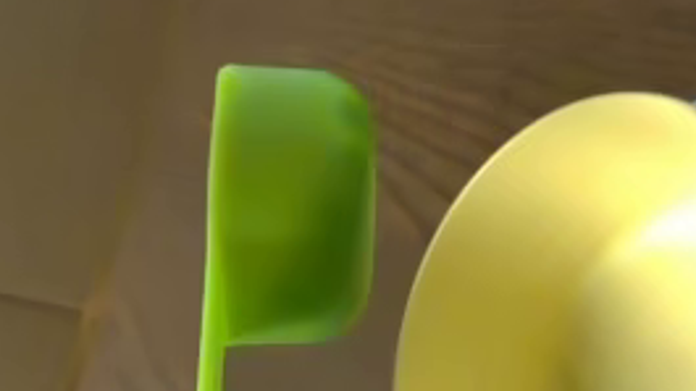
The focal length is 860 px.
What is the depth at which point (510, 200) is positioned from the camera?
239mm

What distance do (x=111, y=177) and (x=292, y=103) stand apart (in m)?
0.84

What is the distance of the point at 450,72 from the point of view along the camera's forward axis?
425 millimetres

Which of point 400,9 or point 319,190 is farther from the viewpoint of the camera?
point 400,9

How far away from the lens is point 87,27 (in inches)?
34.78

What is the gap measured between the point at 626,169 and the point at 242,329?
0.463ft

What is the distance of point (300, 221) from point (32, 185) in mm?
845

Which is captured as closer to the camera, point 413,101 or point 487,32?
point 487,32

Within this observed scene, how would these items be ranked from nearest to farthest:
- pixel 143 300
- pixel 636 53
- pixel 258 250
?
pixel 258 250, pixel 636 53, pixel 143 300

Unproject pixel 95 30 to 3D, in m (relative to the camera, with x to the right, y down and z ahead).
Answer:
(-0.265, -0.174, 0.887)

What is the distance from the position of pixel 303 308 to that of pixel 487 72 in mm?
297

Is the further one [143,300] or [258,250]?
[143,300]

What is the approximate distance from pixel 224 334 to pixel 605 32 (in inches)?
10.46

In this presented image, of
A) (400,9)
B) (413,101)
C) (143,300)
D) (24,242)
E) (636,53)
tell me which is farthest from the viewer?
(24,242)

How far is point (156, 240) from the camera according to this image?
794 mm

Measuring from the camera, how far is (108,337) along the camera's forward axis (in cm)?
85.6

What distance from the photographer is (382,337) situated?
1.355ft

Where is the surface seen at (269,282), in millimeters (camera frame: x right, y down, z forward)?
(-11, 12, 116)

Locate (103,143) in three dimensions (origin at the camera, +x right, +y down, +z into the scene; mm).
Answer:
(-267, -59, 916)

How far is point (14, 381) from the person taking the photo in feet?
3.05

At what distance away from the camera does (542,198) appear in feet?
0.78

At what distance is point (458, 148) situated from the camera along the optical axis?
0.40 m

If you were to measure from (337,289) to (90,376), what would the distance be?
834 mm
